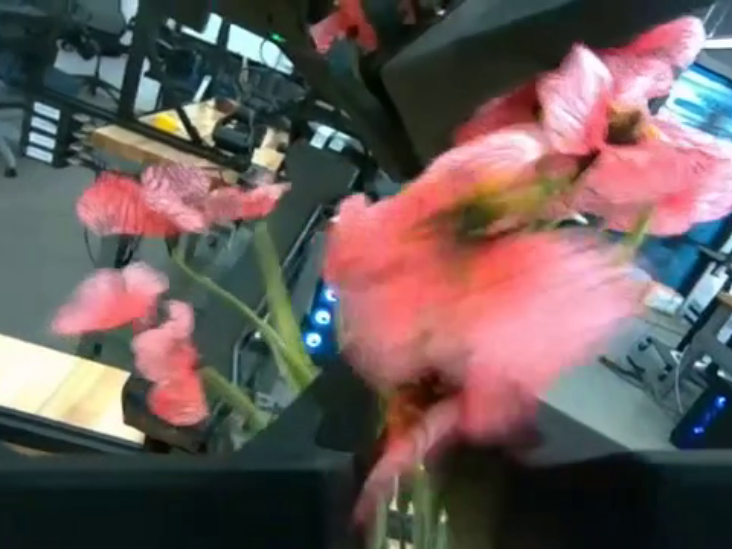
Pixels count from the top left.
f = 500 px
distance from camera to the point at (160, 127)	144.1 cm
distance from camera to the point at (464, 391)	7.5 cm
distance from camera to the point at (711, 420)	270.0 cm
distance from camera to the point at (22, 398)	47.9 cm
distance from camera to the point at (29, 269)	195.9 cm
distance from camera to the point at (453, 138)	11.2 cm
